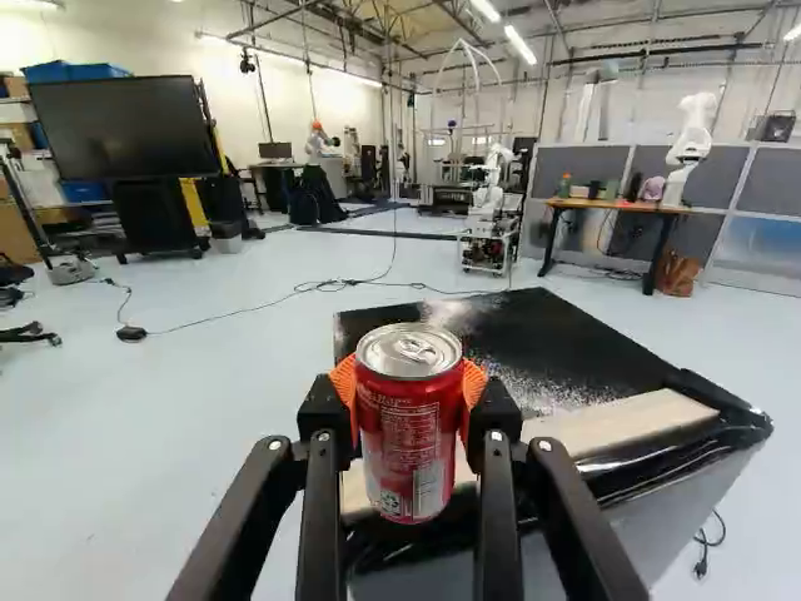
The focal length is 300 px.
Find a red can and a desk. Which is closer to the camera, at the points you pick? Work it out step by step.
Red can: at (407, 438), depth ≈ 14.7 cm
Desk: at (613, 207), depth ≈ 259.5 cm
Depths: 14.7 < 259.5
Answer: red can
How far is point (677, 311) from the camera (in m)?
2.384
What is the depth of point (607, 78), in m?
2.646
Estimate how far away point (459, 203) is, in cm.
608.2
